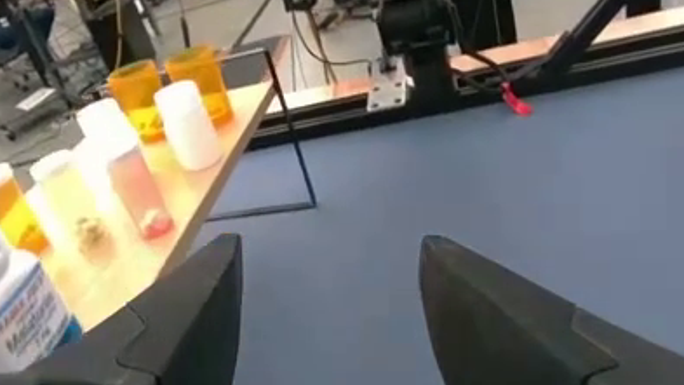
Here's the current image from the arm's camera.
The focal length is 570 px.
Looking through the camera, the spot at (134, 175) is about 33.0 cm away.
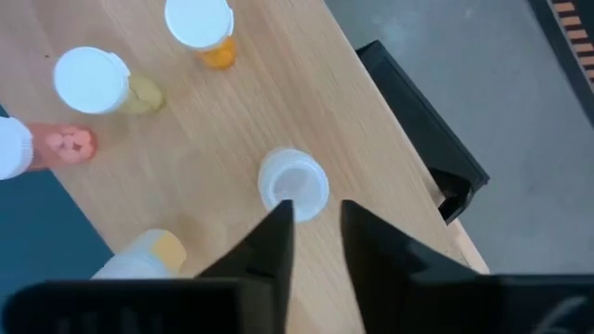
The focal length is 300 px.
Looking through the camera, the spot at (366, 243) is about 8.0 cm away.
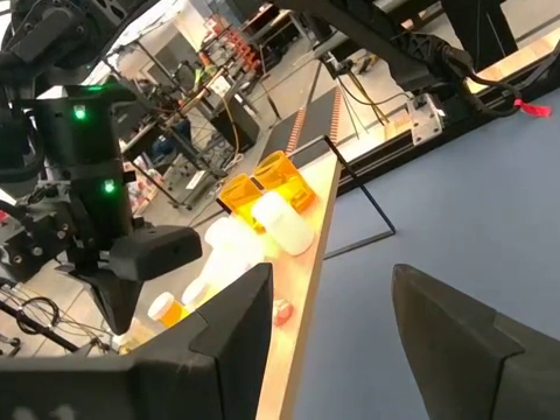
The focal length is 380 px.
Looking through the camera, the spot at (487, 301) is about 36.6 cm away.
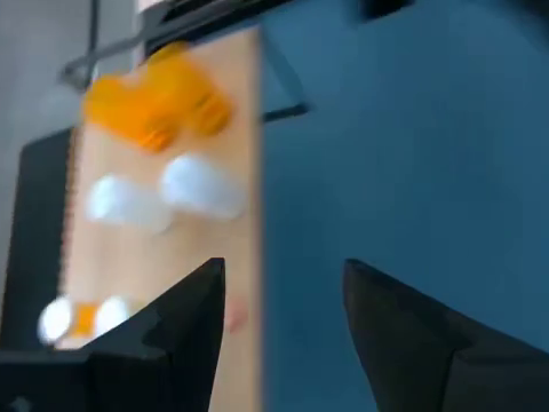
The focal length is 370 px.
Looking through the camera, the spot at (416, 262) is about 36.0 cm away.
